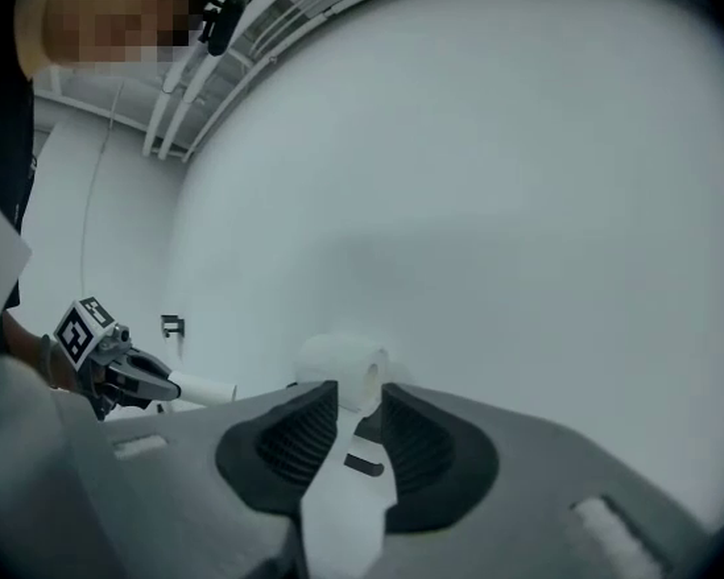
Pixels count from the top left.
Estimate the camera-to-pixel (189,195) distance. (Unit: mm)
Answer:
1121 mm
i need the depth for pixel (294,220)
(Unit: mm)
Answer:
419 mm
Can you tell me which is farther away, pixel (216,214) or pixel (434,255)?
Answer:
pixel (216,214)
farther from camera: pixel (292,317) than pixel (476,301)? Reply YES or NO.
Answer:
YES
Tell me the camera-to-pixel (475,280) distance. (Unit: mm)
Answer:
239 mm
